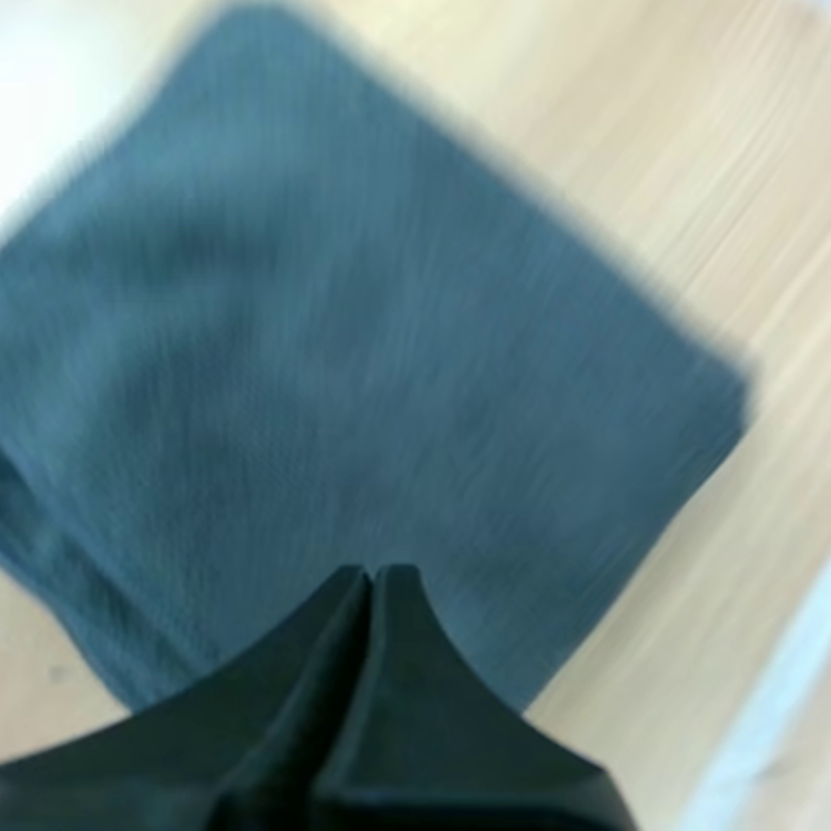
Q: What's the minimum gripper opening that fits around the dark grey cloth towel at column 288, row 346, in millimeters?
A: ~178 millimeters
